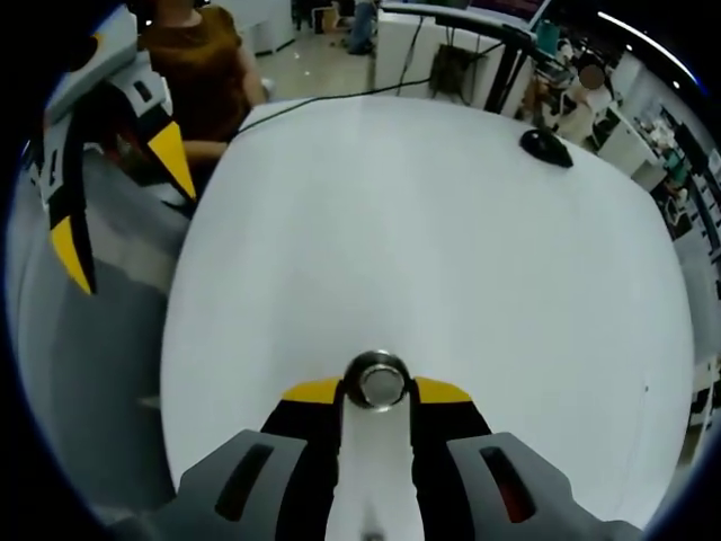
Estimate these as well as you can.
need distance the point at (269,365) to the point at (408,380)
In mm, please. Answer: 97
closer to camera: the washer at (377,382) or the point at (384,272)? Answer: washer at (377,382)
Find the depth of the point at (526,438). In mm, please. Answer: 128
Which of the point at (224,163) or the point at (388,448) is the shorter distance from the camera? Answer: point at (388,448)
